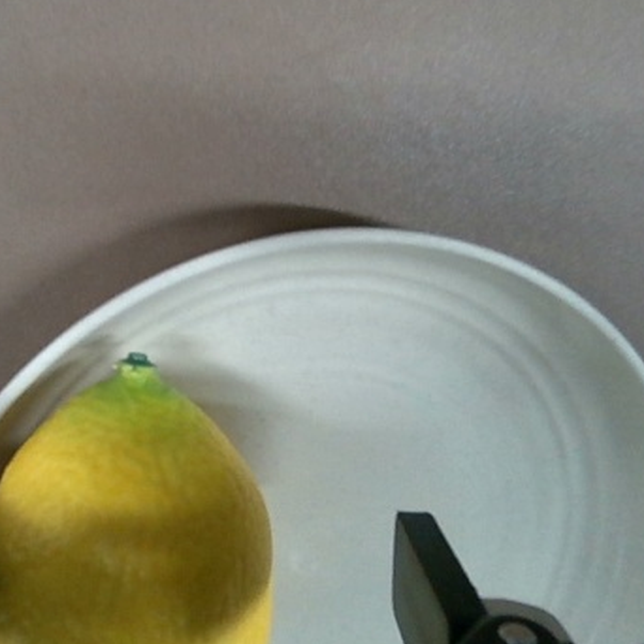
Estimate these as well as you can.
1. Looking at the image, does the plate near (385, 373) sit to the right of the end effector? Yes or no?
yes
2. side-to-side offset of the lemon near (121, 592) from fingertips
Tell me briefly.
0.8 centimetres left to line up with the lemon near (121, 592).
3. please estimate depth for the plate near (385, 373)
Answer in a sentence.
It's roughly 18.7 centimetres from the lens.
